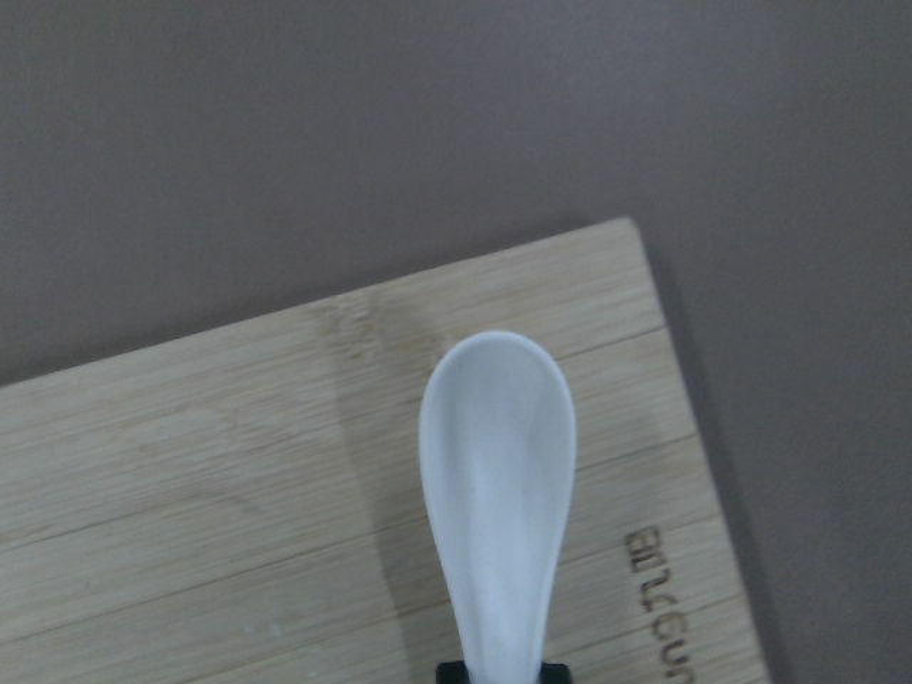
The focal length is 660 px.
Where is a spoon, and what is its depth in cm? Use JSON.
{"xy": [495, 423], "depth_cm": 17.0}
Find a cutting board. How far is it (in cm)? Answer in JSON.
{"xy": [214, 523], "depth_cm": 17.3}
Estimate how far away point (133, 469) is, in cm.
17.3
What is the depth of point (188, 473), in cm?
17.4
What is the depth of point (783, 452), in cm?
20.2
